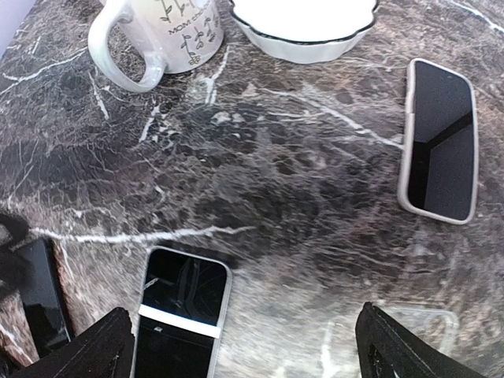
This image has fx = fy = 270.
Input: how far ahead along the gripper direction is the phone near (438, 179)
Measure in metres. No need to be exact.
Output: 0.11 m.
Input: The gripper needs to line up with the white scalloped bowl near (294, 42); what side-to-side move does that take? Measure in metres. No need to be exact.
Output: Right: 0.04 m.
Input: How far must the end effector travel sideways and vertically to aim directly at the phone near (438, 179)? Measure in metres. No need to be exact.
Output: Right: 0.16 m, then up: 0.02 m.
Input: in the cam frame, jaws up or down toward the white scalloped bowl
Output: Up.
Input: Guess how far the white scalloped bowl is from the lens. Measure in metres. No need to be exact.
Output: 0.19 m.
